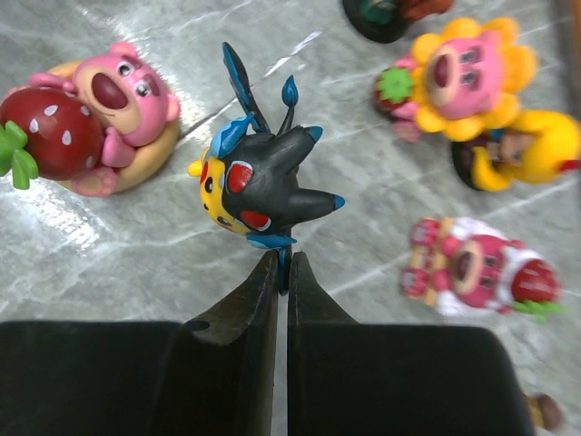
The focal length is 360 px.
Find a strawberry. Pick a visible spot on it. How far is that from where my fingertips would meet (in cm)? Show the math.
Where the fingertips would meet: pixel (284, 260), depth ≈ 14.9 cm
Strawberry: pixel (51, 135), depth ≈ 10.9 cm
Forward = object depth − fingertip depth = 10.9 − 14.9 = -4.0 cm
Right of the fingertips ≈ -7.1 cm
Down from the fingertips ≈ -4.3 cm
Distance = √(forward² + right² + down²) = √((-4.0)² + (-7.1)² + (-4.3)²) = 9.2 cm
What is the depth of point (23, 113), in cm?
10.7
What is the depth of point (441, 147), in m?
0.213
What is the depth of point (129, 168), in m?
0.144
